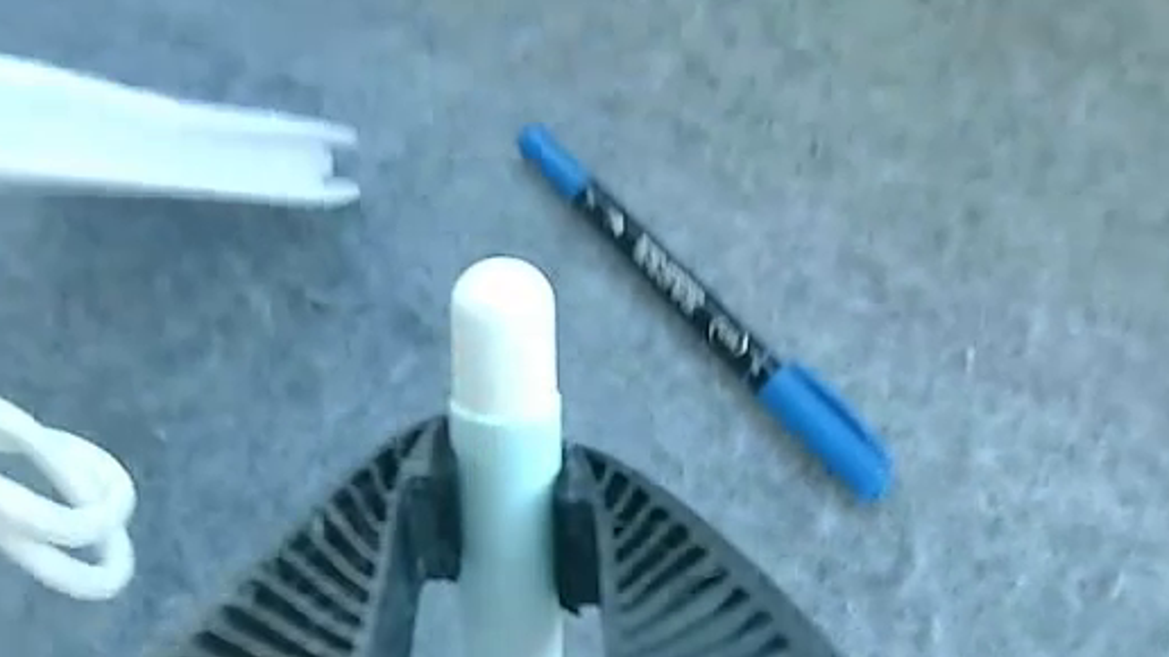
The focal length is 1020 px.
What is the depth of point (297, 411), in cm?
28.3
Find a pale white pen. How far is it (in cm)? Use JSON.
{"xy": [501, 406], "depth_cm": 12.1}
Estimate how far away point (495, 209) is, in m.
0.301
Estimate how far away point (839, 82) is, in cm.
31.3
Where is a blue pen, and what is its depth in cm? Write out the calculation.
Pixel: (701, 309)
Edges: (526, 128), (887, 488)
Size in the image = √((887 − 526)² + (488 − 128)²) = 510 px
Actual size ≈ 14.2 cm
Depth = focal length × actual size ÷ size in the image = 1020 × 14.2 ÷ 510 = 28.4 cm
